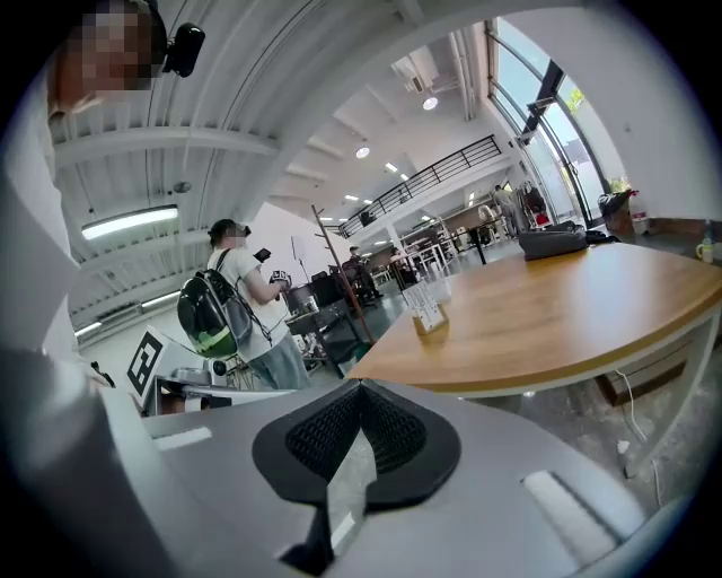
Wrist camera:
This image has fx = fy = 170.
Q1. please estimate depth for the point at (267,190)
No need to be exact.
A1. About 2.0 m

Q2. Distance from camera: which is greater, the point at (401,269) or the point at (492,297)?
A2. The point at (401,269)

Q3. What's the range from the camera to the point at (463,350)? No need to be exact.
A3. About 0.3 m

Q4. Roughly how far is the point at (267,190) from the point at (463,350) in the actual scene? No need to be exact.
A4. About 2.7 m

